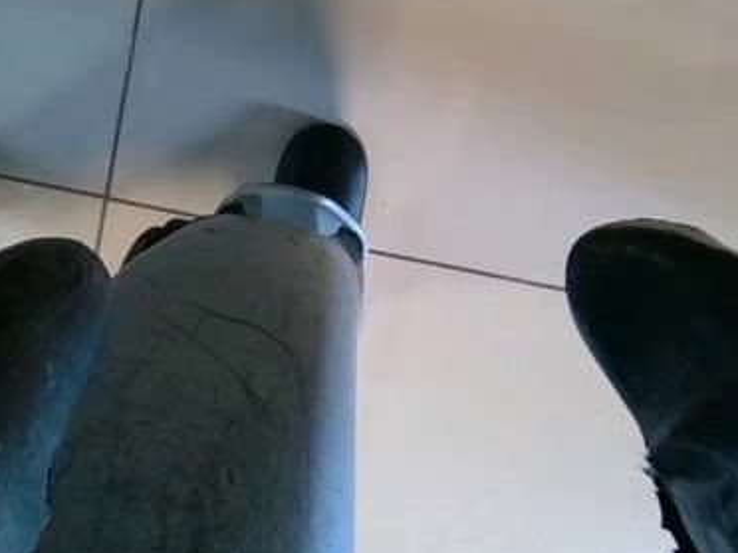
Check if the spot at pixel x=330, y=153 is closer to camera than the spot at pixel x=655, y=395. no
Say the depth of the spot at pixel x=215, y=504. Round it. The estimated depth of the spot at pixel x=215, y=504 from the camera is 5 in.
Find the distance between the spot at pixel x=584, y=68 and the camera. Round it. The camera sees the spot at pixel x=584, y=68 at a depth of 24 in.
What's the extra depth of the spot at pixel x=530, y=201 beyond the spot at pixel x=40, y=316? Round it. The additional distance from the camera to the spot at pixel x=530, y=201, beyond the spot at pixel x=40, y=316, is 22 in.
